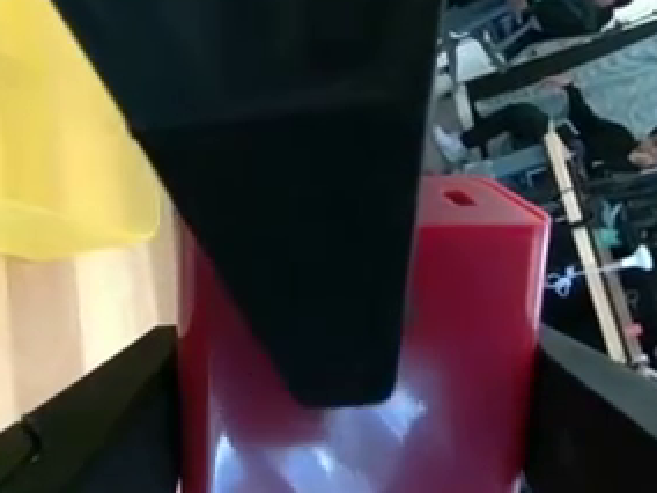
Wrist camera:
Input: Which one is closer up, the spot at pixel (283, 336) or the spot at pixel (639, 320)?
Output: Between the spot at pixel (283, 336) and the spot at pixel (639, 320), the one more in the foreground is the spot at pixel (283, 336).
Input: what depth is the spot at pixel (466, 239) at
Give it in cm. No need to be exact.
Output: The distance from the camera to the spot at pixel (466, 239) comes out to 9 centimeters.
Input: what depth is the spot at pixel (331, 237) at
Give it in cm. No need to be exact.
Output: In this image, the depth of the spot at pixel (331, 237) is roughly 8 centimeters.
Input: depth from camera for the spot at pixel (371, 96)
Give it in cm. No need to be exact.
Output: Looking through the camera, the spot at pixel (371, 96) is about 7 centimeters away.
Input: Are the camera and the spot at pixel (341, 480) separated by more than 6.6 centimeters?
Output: yes
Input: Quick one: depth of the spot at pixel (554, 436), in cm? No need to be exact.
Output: The camera sees the spot at pixel (554, 436) at a depth of 9 centimeters.
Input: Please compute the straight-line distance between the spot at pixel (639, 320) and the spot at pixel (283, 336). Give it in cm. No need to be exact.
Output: The distance from the spot at pixel (639, 320) to the spot at pixel (283, 336) is 330 centimeters.
